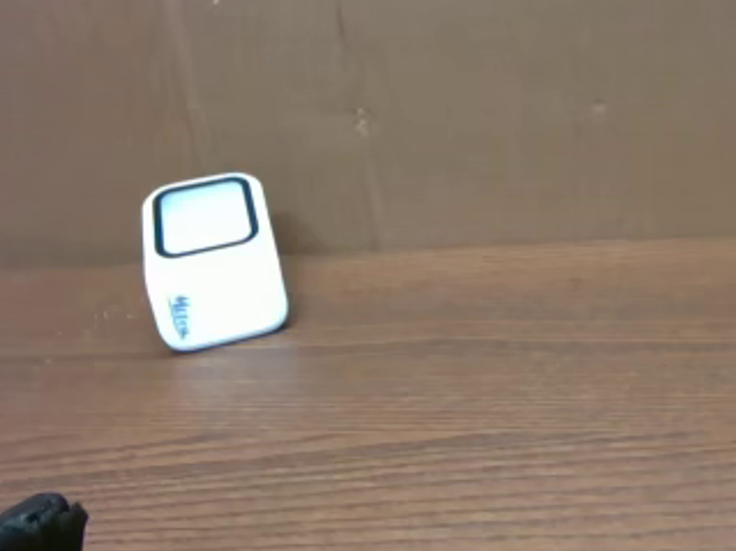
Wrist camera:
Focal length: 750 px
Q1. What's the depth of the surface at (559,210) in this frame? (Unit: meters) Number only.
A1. 0.605

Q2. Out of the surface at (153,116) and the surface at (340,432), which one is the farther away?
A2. surface at (153,116)

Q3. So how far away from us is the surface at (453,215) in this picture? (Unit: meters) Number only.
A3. 0.634

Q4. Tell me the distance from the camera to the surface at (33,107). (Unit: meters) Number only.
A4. 0.694

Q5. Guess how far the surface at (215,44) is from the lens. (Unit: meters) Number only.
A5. 0.622

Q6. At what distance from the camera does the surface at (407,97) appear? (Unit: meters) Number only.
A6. 0.599

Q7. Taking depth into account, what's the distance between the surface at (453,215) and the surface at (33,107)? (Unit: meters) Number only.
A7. 0.379

